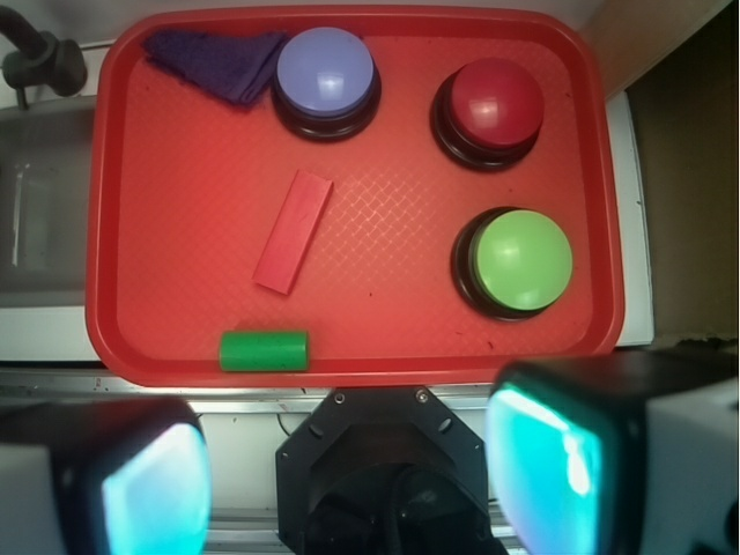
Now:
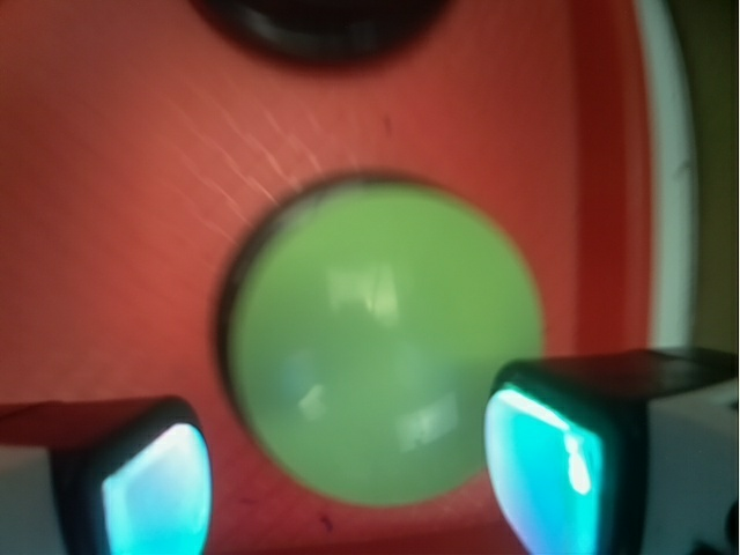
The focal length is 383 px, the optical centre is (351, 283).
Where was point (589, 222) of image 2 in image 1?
[591, 226]
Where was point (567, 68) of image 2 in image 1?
[579, 165]
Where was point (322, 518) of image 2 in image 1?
[488, 342]
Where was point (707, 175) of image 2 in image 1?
[650, 204]
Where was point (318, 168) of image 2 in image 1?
[485, 207]
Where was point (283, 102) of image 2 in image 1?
[473, 184]
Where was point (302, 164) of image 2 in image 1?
[480, 205]
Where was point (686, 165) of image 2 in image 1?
[639, 202]
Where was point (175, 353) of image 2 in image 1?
[435, 272]
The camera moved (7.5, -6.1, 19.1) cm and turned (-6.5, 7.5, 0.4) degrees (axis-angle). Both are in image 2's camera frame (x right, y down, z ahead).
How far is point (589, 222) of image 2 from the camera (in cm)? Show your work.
In image 1: (591, 226)
Lens distortion: too large to triangulate
Depth ≈ 11.8 cm
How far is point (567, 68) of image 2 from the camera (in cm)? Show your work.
In image 1: (579, 165)
Lens distortion: too large to triangulate
Depth ≈ 11.8 cm
